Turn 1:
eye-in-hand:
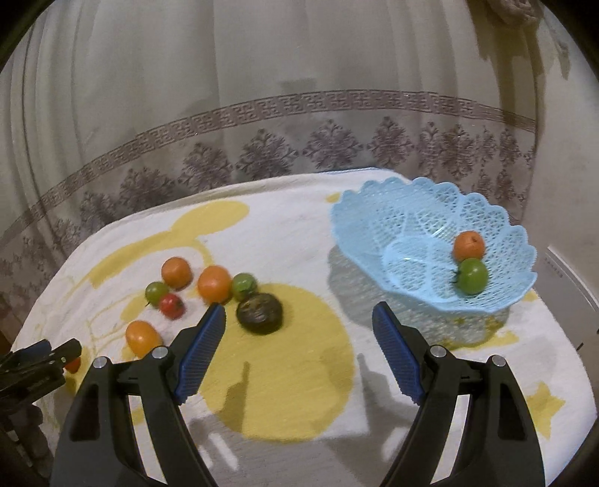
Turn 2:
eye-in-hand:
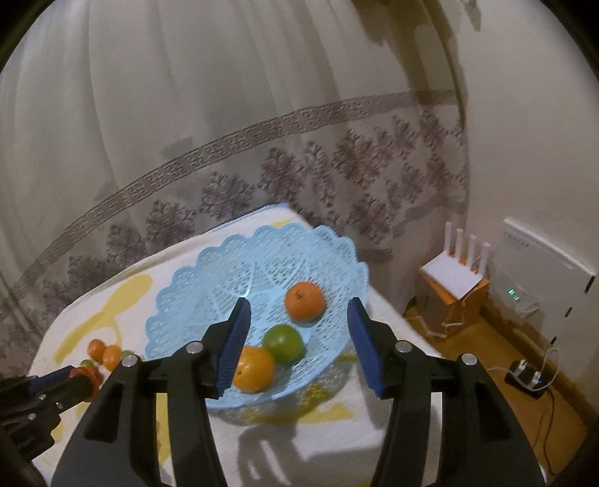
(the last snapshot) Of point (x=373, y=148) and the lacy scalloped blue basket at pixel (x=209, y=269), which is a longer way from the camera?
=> point (x=373, y=148)
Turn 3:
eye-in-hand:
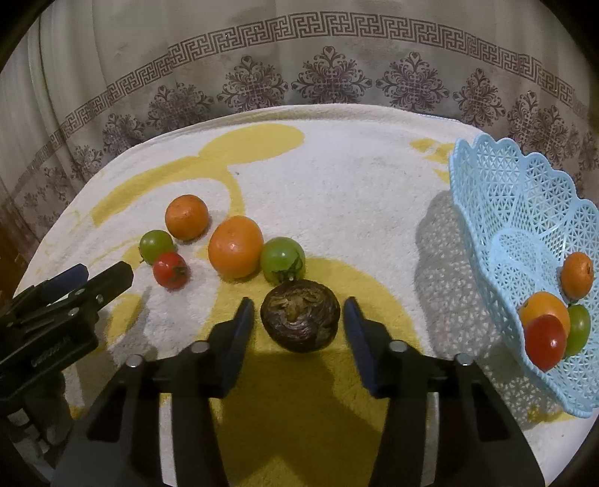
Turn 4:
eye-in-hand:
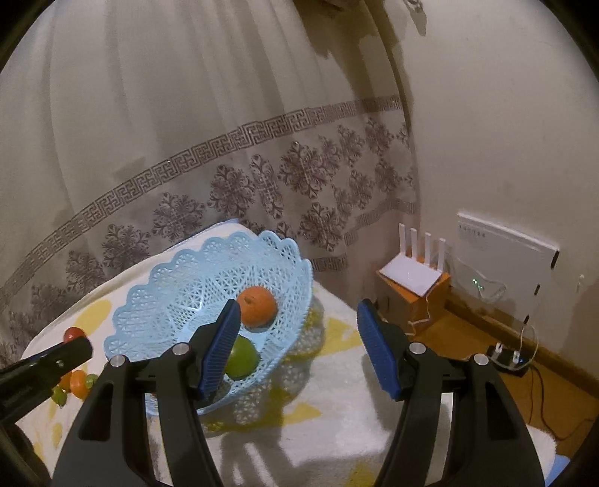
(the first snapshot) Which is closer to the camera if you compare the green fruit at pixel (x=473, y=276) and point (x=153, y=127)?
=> the green fruit at pixel (x=473, y=276)
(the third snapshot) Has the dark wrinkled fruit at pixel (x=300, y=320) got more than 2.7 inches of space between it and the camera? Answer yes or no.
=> yes
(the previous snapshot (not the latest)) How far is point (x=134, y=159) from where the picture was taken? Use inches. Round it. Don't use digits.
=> thirteen inches
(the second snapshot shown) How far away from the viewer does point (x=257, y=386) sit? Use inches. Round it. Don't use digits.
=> six inches
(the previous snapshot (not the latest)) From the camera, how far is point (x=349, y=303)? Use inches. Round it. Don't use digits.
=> four inches
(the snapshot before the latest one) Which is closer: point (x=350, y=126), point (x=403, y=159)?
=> point (x=403, y=159)
